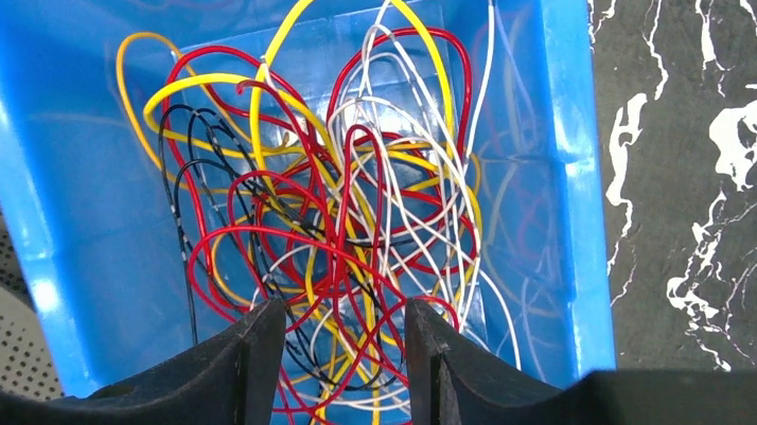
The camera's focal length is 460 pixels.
### quick check: gripper to the left of the blue bin @ <32, 45>?
1: Yes
2: No
2

### Is 0.8 in forward too short, in the sense that the gripper's fingertips would stop short of the blue bin @ <32, 45>?
1: No
2: Yes
2

